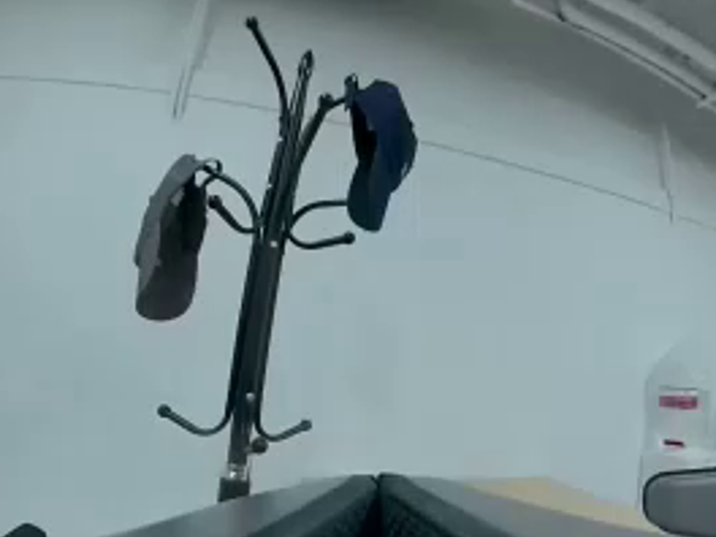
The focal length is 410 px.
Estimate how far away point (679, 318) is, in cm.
193.6
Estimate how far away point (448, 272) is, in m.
1.667
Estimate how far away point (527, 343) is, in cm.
169.0
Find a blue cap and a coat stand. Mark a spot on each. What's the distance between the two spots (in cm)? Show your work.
Blue cap: pixel (378, 145), depth ~ 67.1 cm
Coat stand: pixel (264, 277), depth ~ 66.6 cm
Difference across the image ~ 29.3 cm
Depth difference = 67.1 - 66.6 = 0.5 cm
Total distance = sqrt(difference across the image**2 + depth difference**2) = sqrt(29.3**2 + 0.5**2) = 29.3 cm
